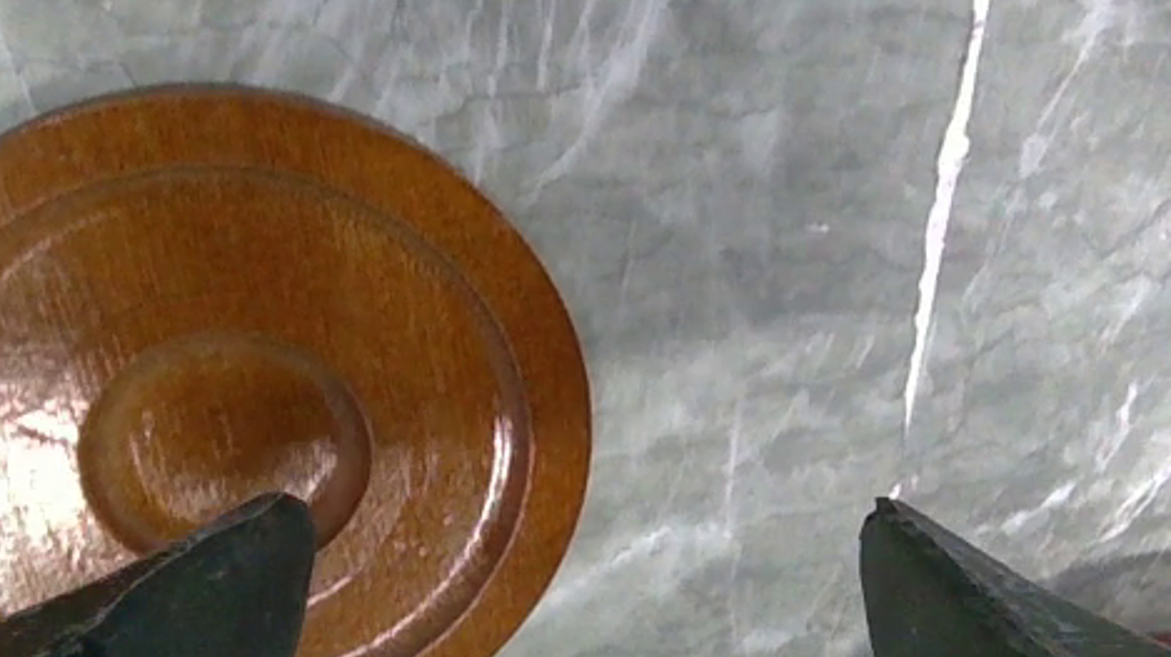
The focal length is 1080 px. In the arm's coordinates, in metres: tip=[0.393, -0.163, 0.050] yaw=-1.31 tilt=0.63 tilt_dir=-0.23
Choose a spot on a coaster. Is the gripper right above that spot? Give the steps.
Coaster: pixel (195, 306)
Going straight down, the gripper lands at: (531, 440)
Offset right in the picture ~ -0.048 m
Offset up in the picture ~ 0.025 m
Picture right, in the arm's axes = (cos(yaw), sin(yaw)) = (cos(-1.31), sin(-1.31)) = (0.258, -0.966)
Picture up, in the arm's axes = (-sin(yaw), cos(yaw)) = (0.966, 0.258)
Move = offset right * picture right + offset up * picture up = -0.048 * (0.258, -0.966) + 0.025 * (0.966, 0.258) = (0.012, 0.053) m
Goal = tip + move = (0.393, -0.163) + (0.012, 0.053) = (0.405, -0.110) m
Distance to move = sqrt(0.012**2 + 0.053**2) = 0.054 m
Lined up (within 0.02 m)? 0.054 >= 0.02, so no
